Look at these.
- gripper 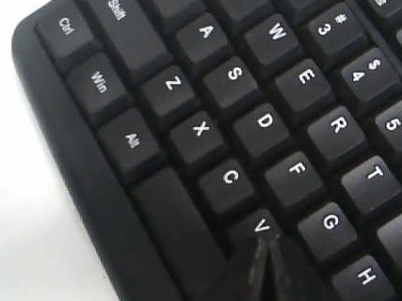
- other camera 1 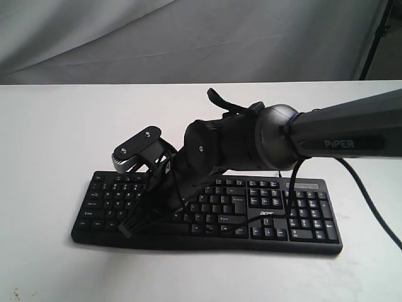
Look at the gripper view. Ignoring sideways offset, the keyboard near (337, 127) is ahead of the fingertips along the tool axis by 39 millimetres.
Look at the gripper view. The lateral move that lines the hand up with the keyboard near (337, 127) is 23 millimetres right.
